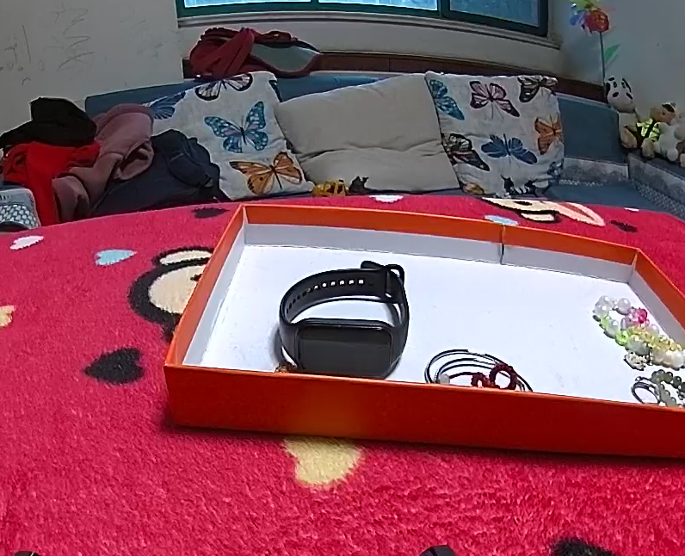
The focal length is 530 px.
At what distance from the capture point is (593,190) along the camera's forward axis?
204.5 cm

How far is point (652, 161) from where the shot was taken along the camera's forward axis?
2.06 metres

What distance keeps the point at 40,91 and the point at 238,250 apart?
183.9 centimetres

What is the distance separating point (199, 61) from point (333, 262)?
5.853 feet

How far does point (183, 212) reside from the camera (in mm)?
465

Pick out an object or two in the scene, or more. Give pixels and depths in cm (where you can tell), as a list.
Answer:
- orange tray (455, 418): 19.9 cm
- black smart band (343, 319)
- green bead bracelet (670, 392)

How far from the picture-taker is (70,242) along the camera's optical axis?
16.09 inches

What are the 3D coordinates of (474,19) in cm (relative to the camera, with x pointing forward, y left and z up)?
(275.8, -81.4, 152.3)

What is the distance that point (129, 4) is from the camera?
169.4 cm

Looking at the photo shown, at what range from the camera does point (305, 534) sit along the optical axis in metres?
0.16

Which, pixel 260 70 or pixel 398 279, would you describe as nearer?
pixel 398 279

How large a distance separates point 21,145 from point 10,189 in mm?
178

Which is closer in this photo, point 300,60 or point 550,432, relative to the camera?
point 550,432

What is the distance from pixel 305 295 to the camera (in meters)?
0.29

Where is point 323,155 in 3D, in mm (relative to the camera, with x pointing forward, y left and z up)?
(1796, 50, 424)

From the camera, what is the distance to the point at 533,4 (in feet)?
9.23

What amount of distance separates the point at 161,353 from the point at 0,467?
0.10 meters
